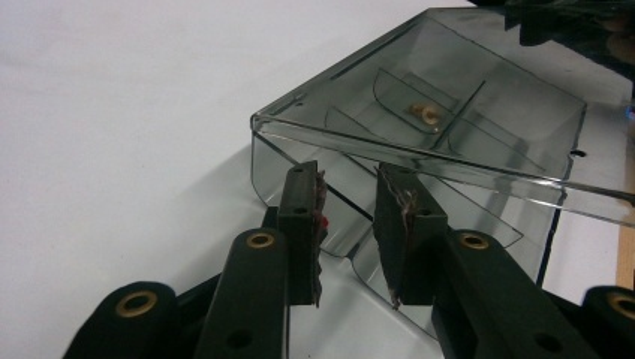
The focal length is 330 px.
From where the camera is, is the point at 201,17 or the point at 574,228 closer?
the point at 574,228

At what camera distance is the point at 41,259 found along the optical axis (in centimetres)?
12.9

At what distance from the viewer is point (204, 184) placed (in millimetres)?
165

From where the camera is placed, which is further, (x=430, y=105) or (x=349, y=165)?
(x=430, y=105)

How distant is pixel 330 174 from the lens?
7.26 inches

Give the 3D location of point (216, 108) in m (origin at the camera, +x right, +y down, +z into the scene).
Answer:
(-0.062, -0.044, 0.200)

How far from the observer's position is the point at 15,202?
141 millimetres

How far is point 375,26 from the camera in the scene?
0.311m

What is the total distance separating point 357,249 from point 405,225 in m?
0.062

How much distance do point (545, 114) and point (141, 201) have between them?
0.259 m

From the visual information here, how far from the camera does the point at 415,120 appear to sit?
0.229 meters

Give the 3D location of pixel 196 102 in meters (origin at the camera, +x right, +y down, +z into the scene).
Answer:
(-0.075, -0.048, 0.200)

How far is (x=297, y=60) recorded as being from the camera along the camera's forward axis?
0.817 ft

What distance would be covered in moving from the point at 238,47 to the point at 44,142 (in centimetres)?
14.1

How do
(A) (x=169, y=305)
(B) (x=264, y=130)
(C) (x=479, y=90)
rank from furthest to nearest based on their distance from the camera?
(C) (x=479, y=90)
(B) (x=264, y=130)
(A) (x=169, y=305)

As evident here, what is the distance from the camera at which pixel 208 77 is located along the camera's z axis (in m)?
0.217

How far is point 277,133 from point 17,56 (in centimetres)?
18.1

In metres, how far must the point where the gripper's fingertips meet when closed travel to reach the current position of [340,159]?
0.081

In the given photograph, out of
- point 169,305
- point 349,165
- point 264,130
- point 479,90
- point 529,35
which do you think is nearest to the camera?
point 169,305

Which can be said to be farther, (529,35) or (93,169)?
(529,35)

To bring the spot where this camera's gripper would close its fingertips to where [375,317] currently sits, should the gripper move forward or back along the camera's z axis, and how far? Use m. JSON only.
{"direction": "forward", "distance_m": 0.028}

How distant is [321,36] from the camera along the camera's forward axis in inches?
10.99

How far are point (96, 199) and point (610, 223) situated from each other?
29.8 centimetres

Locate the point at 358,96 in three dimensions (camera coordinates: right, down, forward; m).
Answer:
(0.028, -0.057, 0.222)

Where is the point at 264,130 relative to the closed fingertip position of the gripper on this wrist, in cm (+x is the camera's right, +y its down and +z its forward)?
(-3.2, -2.8, 2.1)

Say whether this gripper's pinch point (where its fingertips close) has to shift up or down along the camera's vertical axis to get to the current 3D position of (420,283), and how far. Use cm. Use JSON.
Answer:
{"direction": "down", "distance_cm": 1.8}

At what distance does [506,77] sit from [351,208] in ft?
0.621
